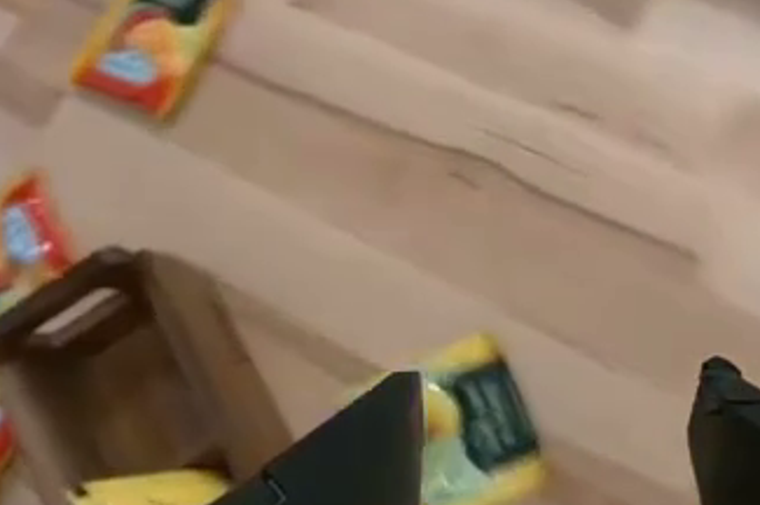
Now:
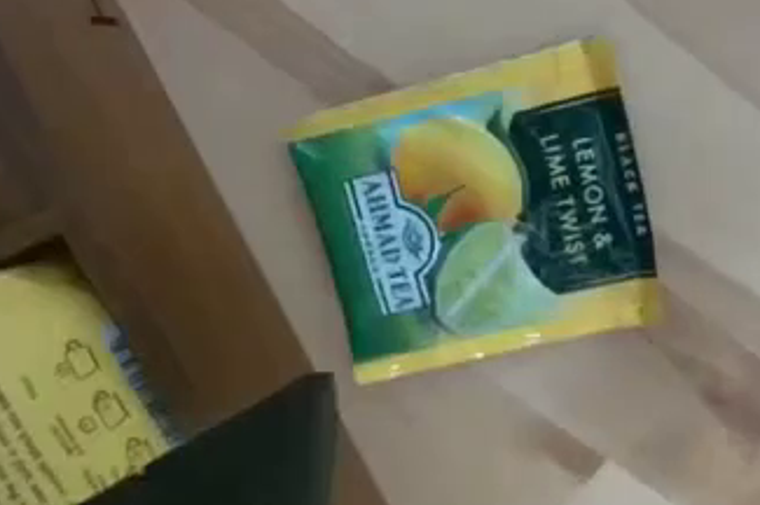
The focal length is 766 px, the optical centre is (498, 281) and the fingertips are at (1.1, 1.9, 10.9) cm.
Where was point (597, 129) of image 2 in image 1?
[495, 380]
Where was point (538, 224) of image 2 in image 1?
[472, 436]
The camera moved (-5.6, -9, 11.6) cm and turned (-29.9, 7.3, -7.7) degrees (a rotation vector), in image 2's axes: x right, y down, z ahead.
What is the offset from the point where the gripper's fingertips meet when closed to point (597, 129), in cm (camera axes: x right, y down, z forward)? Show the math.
Same point in image 1: (495, 380)
Lens distortion: small
Without the rotation = (495, 380) rotated by (29.9, -7.3, 7.7) degrees = (405, -46)
Disparity in x = 405 - 597 = -192 px
Pixels from centre = 405 - 498 = -93 px
Depth = (focal length * move right - pixels from centre * move ahead) / disparity = (766 * (-5.6) - (-93) * 11.6) / (-192) = (-4289.6 - (-1078.8)) / (-192) = -3210.8 / (-192) = 16.7 cm
Right of the camera = (x - centre x) * depth / focal length = (597 - 498) * 16.7 / 766 = 2.2 cm
Down from the camera = (y - centre y) * depth / focal length = (129 - 281) * 16.7 / 766 = -3.3 cm
From the fingertips = (right, down, depth) - fingertips = (2.2, -3.3, 16.7) - (1.1, 1.9, 10.9) = (1.1, -5.2, 5.8) cm
Between the fingers? no
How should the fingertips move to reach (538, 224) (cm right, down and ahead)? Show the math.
Same point in image 1: (472, 436)
Lens distortion: small
Without the rotation = (472, 436) rotated by (29.9, -7.3, 7.7) degrees = (375, 13)
Disparity in y = 13 - 224 = -211 px
Pixels from centre = 13 - 281 = -268 px
Depth = (focal length * move down - pixels from centre * move ahead) / disparity = (766 * (-9) - (-268) * 11.6) / (-211) = (-6894 - (-3108.8)) / (-211) = -3785.2 / (-211) = 17.9 cm
Right of the camera = (x - centre x) * depth / focal length = (538 - 498) * 17.9 / 766 = 0.9 cm
Down from the camera = (y - centre y) * depth / focal length = (224 - 281) * 17.9 / 766 = -1.3 cm
From the fingertips = (right, down, depth) - fingertips = (0.9, -1.3, 17.9) - (1.1, 1.9, 10.9) = (-0.2, -3.2, 7.0) cm
Between the fingers? no
